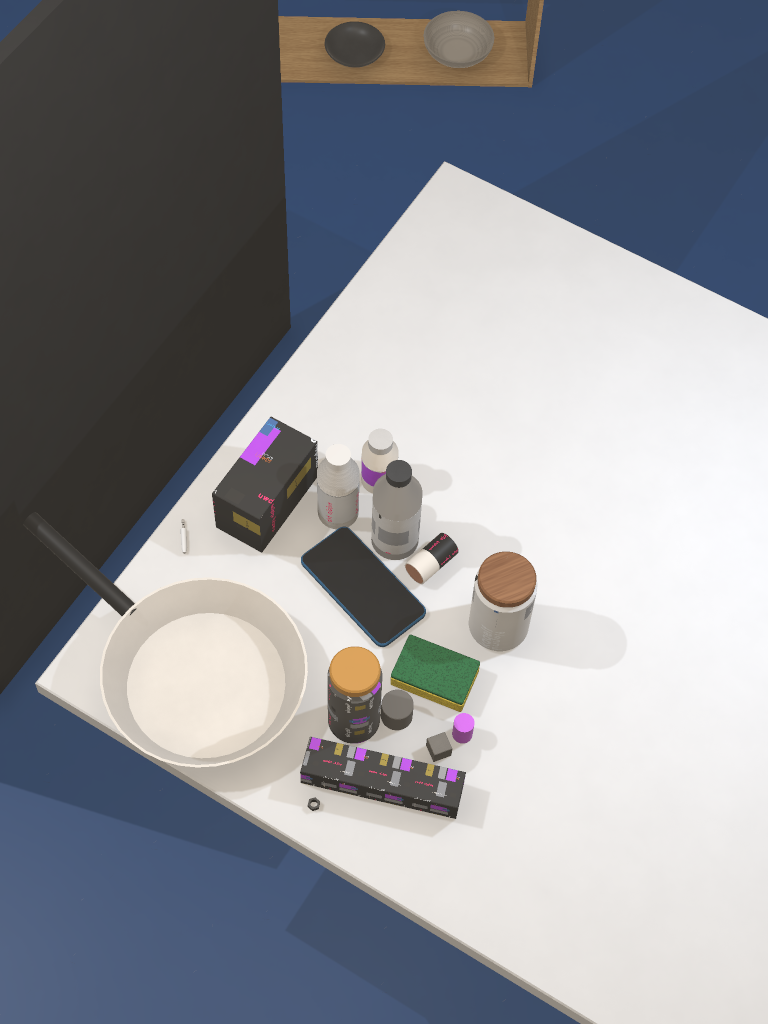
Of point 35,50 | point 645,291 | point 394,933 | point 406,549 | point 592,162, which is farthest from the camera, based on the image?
point 592,162

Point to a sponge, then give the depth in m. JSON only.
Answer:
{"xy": [435, 673], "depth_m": 2.048}

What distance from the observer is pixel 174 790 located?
266.1 centimetres

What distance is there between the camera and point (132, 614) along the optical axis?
2.063 metres

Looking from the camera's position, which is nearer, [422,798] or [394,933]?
[422,798]

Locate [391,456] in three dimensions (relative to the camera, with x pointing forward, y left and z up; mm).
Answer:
(2136, -9, 68)

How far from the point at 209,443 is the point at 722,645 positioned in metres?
1.145

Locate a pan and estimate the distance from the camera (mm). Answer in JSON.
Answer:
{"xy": [194, 664], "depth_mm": 2072}

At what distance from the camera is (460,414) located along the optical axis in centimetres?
225.8

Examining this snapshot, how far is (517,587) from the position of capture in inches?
78.36

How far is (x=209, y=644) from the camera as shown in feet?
6.842

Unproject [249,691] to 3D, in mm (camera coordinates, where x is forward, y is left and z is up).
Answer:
(2057, 158, -211)

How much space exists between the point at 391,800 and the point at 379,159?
1628 mm

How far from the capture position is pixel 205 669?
2069mm

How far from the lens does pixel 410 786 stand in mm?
1969

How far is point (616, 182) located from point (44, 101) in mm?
1511

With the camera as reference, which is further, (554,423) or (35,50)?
(554,423)

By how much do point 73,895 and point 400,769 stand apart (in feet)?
2.667

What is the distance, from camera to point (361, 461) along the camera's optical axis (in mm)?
2167
